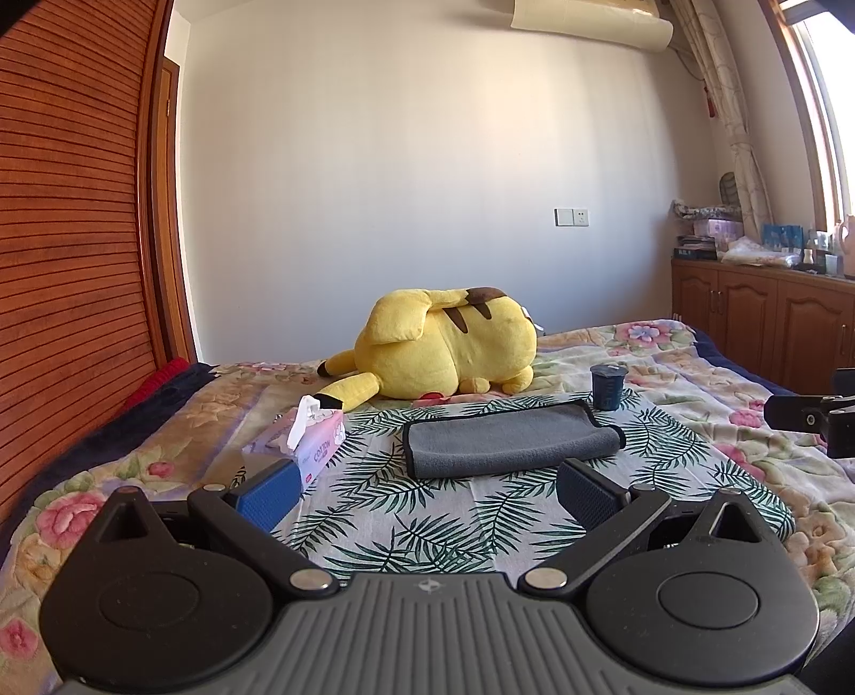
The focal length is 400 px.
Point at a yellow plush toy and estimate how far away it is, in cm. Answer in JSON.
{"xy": [422, 341], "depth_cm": 78.3}
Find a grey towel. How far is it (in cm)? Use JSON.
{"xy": [518, 440], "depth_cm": 54.2}
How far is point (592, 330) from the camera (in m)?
1.110
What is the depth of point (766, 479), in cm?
38.3
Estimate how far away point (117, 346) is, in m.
0.663
